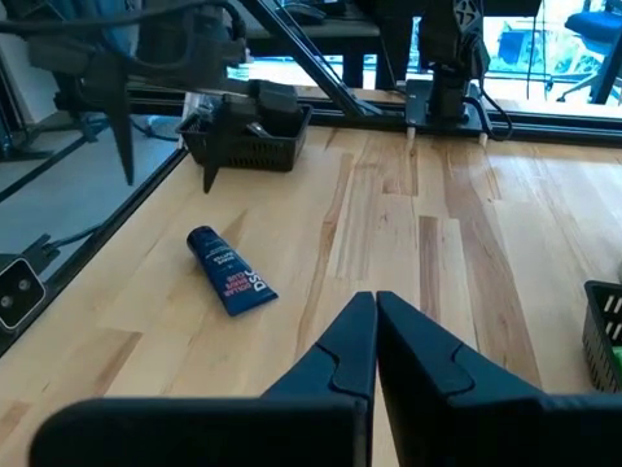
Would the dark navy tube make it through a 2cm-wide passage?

No

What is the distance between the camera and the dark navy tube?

35.8cm

